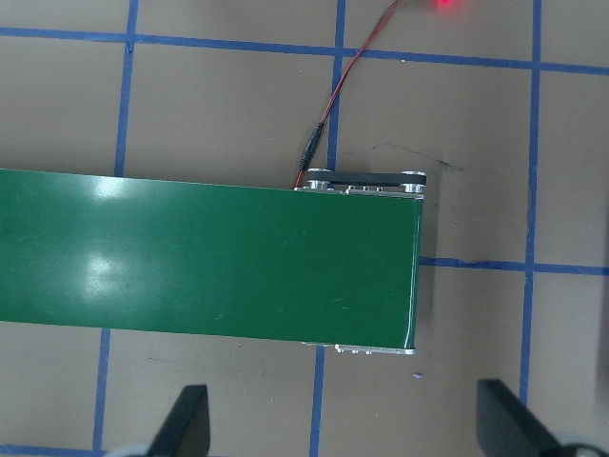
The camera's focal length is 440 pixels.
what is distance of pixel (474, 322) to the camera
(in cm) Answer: 51.3 cm
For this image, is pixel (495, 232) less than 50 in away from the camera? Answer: yep
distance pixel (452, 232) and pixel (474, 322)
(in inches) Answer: 4.2 in
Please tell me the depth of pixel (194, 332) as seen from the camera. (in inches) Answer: 17.1 in
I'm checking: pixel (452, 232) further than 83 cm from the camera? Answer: nope
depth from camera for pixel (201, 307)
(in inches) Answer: 17.2 in
